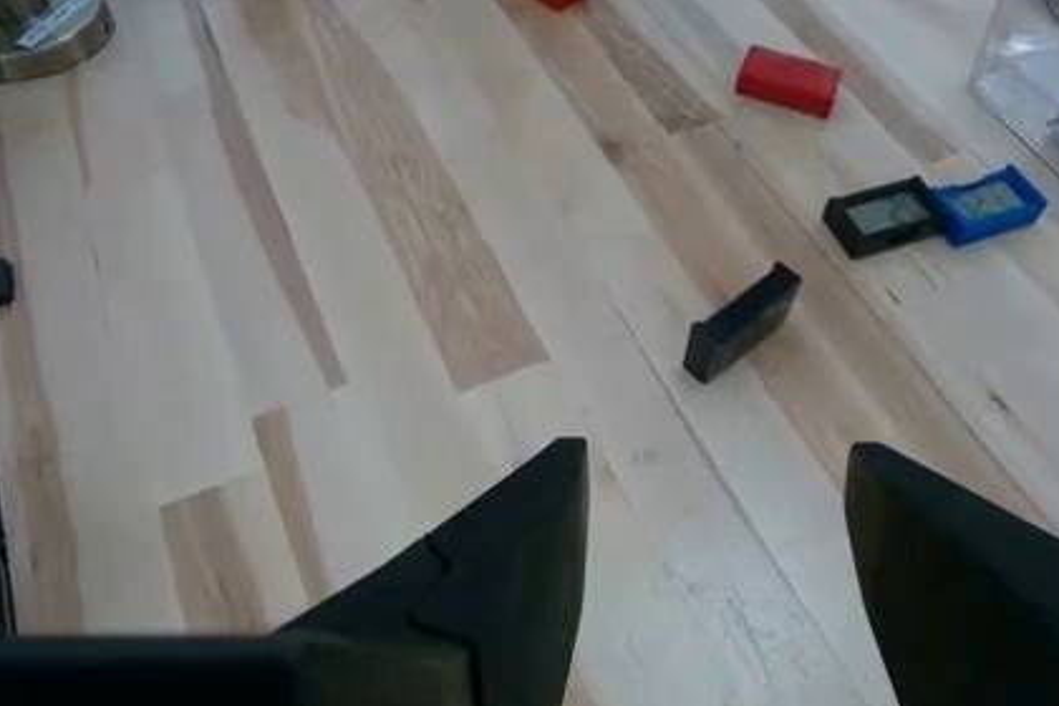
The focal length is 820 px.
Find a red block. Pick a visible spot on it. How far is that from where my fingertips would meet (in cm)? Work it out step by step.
Where the fingertips would meet: at (725, 474), depth ≈ 10.9 cm
Red block: at (785, 79), depth ≈ 51.2 cm
Ahead = object depth - fingertip depth = 51.2 - 10.9 = 40.3 cm
Right of the fingertips ≈ 7.7 cm
Down from the fingertips ≈ -17.9 cm
Distance = √(ahead² + right² + down²) = √(40.3² + 7.7² + (-17.9)²) = 44.8 cm
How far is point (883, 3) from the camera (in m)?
0.60
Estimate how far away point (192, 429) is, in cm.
35.9
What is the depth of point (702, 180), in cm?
47.7
